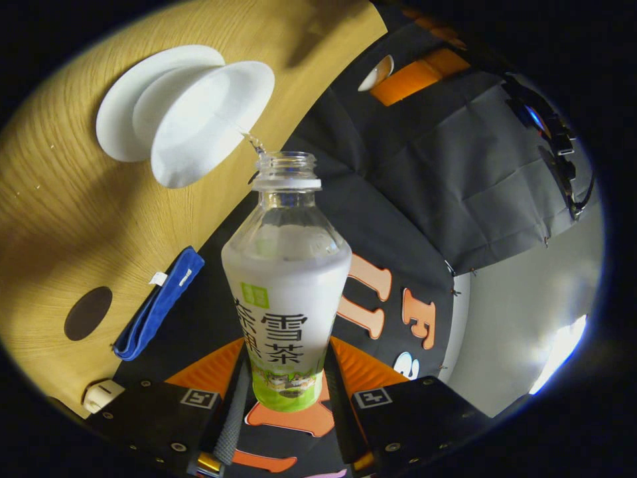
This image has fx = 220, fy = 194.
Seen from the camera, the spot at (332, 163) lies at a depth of 907 mm.
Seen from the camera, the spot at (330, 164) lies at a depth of 897 mm.
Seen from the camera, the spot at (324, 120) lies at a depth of 722 mm.
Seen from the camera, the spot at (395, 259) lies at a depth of 938 mm.
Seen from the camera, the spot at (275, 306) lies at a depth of 78 mm.
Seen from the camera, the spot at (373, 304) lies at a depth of 753 mm.
